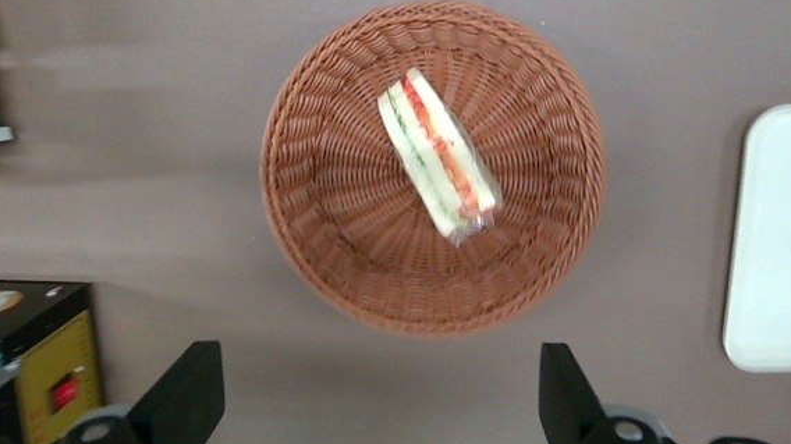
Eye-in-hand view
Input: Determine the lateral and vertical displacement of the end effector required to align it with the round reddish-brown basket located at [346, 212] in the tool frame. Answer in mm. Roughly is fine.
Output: Go 62 millimetres left and 39 millimetres down.
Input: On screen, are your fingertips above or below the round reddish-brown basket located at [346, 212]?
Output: The fingertips appear below the round reddish-brown basket located at [346, 212] in the image.
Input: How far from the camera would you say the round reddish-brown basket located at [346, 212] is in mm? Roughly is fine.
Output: About 514 millimetres from the camera.
